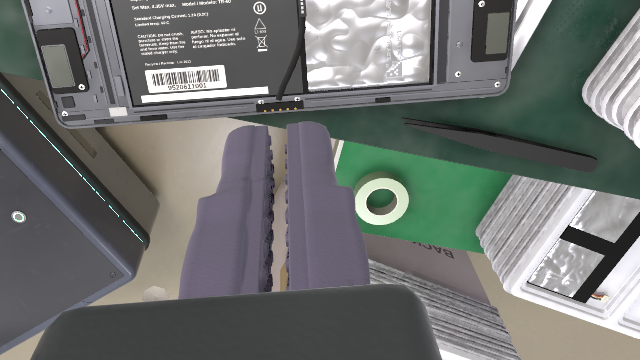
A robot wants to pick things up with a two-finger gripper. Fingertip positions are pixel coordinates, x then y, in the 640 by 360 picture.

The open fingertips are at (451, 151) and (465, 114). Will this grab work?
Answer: Yes

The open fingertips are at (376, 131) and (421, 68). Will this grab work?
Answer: No

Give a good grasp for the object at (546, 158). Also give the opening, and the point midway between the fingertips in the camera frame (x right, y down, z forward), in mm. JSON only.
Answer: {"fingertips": [[449, 164], [490, 103]], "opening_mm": 43, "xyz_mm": [87, -26, 354]}

